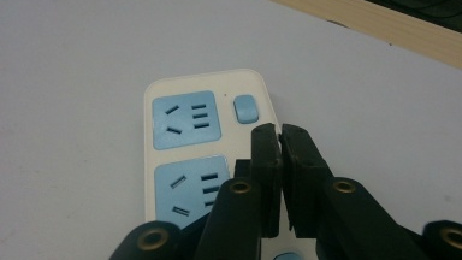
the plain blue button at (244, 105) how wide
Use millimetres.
11 millimetres

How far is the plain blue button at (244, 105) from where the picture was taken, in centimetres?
15 centimetres

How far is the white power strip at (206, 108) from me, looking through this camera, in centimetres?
14 centimetres

